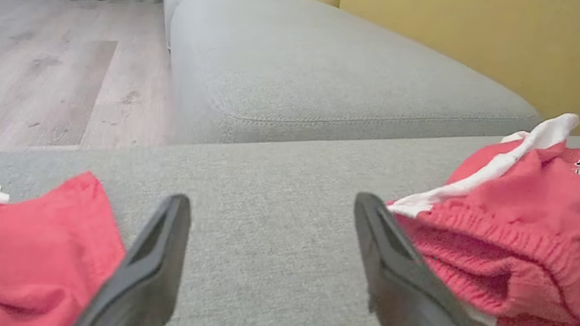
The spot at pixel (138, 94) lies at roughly 1.460 m from the camera.
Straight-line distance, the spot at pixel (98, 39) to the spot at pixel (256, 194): 2.156 m.
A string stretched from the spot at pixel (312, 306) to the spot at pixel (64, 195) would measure 0.170 m.
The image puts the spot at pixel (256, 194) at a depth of 0.287 m.
